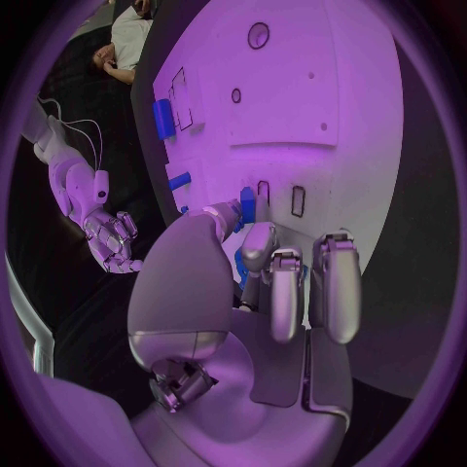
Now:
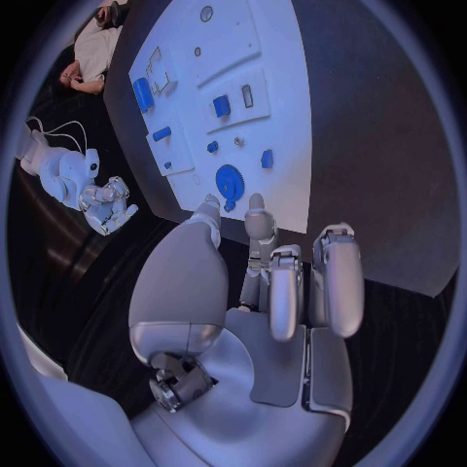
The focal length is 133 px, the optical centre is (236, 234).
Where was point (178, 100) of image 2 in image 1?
[203, 147]
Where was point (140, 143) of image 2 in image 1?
[160, 167]
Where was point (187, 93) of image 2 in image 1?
[215, 145]
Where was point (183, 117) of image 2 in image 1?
[207, 170]
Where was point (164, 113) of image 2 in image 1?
[187, 152]
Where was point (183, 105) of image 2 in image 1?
[209, 157]
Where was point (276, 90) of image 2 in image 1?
[338, 209]
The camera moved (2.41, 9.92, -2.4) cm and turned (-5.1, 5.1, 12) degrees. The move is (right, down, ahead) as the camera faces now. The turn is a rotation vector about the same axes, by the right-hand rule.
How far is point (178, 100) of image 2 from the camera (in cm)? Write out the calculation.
Match in image 1: (203, 147)
Lens distortion: too large to triangulate
Estimated depth ~ 19.0 cm
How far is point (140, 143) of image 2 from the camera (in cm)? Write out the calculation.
Match in image 1: (160, 167)
Lens distortion: too large to triangulate
Estimated depth ~ 33.9 cm
